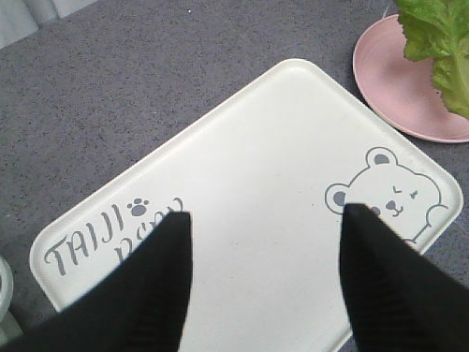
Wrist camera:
How far is the tray at (265, 171) from where the fingertips are?
Options: 7.9 inches | 4.1 inches | 28.6 inches | 15.0 inches
Answer:
15.0 inches
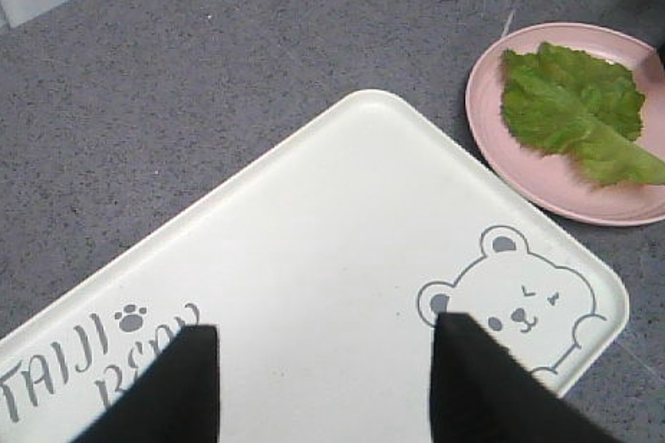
How far is the cream-white rectangular plastic tray from where the fingertips are?
Options: 30.2 inches | 60.5 inches | 15.1 inches | 121.2 inches
Answer:
15.1 inches
